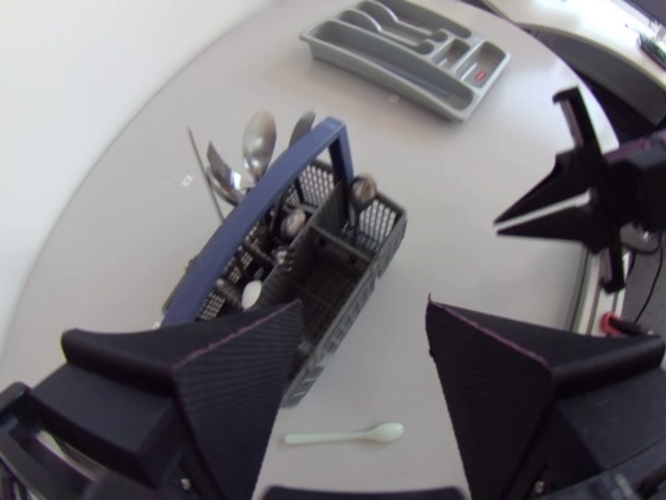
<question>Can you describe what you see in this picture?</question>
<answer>I see a round, light-coloured table with a dark cutlery basket holding spoons and other utensils, a grey cutlery tray, a loose pale spoon, and black gripper parts around the edges.</answer>
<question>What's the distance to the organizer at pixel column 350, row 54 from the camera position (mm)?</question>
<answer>473</answer>
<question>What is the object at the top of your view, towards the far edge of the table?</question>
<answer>A cutlery tray</answer>
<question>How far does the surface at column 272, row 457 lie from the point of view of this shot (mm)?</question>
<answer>324</answer>
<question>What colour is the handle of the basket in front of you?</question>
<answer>The basket's handle is blue.</answer>
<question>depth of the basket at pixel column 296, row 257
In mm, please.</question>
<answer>307</answer>
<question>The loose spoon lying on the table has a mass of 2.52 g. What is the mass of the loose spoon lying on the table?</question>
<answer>The loose spoon has a mass of 2.52 g.</answer>
